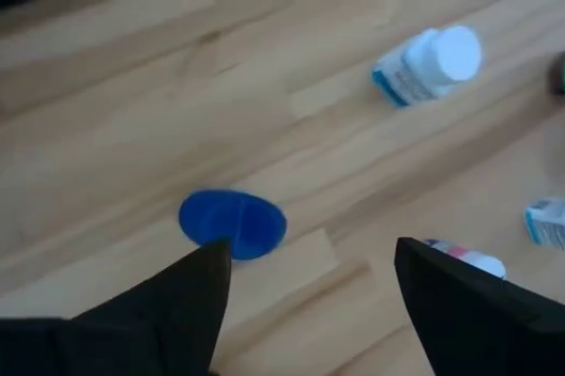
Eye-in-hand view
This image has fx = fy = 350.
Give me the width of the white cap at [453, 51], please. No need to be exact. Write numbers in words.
Four centimetres.
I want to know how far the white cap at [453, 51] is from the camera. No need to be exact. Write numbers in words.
Twenty-five centimetres.
